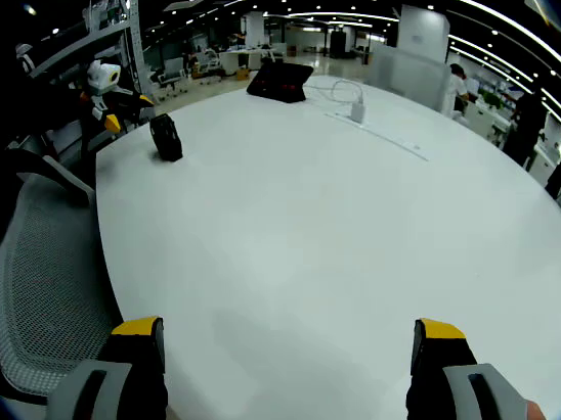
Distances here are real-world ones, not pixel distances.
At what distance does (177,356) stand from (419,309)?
0.829ft

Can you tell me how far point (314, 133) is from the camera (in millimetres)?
438

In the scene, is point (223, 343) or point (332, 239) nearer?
point (223, 343)

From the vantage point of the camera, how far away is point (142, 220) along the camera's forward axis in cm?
28.1

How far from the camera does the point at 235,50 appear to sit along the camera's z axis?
360.9cm

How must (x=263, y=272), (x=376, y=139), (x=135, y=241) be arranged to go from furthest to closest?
(x=376, y=139)
(x=135, y=241)
(x=263, y=272)

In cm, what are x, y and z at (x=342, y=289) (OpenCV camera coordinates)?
(6.3, 8.2, 20.6)

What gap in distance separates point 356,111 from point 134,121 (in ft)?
1.78

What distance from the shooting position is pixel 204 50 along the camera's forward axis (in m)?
3.81

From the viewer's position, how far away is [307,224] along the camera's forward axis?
267 millimetres

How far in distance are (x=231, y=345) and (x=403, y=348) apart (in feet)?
0.55

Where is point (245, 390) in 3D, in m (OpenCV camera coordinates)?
(-0.033, 0.156, 0.138)

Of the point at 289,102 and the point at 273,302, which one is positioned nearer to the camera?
the point at 273,302

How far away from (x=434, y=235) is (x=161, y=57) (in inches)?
224.34

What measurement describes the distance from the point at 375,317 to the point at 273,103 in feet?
1.92

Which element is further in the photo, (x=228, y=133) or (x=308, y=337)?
(x=228, y=133)

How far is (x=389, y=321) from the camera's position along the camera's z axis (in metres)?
0.18

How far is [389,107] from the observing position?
1.994 ft

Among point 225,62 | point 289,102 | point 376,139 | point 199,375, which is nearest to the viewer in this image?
point 199,375

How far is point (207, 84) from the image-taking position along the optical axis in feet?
11.73

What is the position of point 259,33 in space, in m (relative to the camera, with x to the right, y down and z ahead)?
(-0.547, -4.244, 3.899)

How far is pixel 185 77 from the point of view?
3773mm

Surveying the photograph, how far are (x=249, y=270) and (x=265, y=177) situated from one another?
0.521ft
